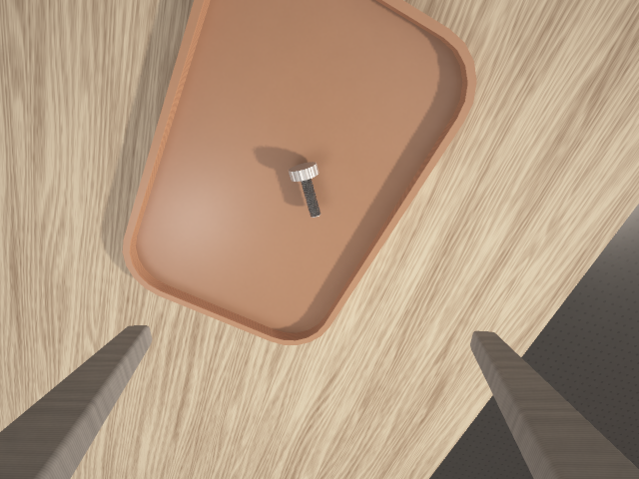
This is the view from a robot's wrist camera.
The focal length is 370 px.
To land the fingertips on the tray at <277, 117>, translate the gripper 2.7 cm left, 4.8 cm up and 15.2 cm forward.
Seen from the wrist camera, the spot at <92, 284> is offset from the fingertips by 18.7 cm left.
Along where the gripper points, the separation between its tips and the bolt is 13.2 cm.
The gripper is lined up with the spot at <352, 467> once it moves 3.6 cm right and 30.9 cm down.
Counting only the direction the gripper points, the spot at <53, 203> is ahead of the jaw tips by 15.7 cm.
For the jaws to point directly at the bolt, the camera frame direction is up.
From the look of it, the spot at <92, 284> is 30.1 cm from the camera.
